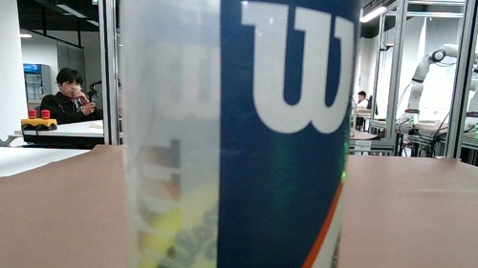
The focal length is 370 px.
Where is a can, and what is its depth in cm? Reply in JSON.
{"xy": [238, 33], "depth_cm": 8.7}
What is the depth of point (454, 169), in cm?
104.0
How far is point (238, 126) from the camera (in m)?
0.09
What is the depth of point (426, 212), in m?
0.61
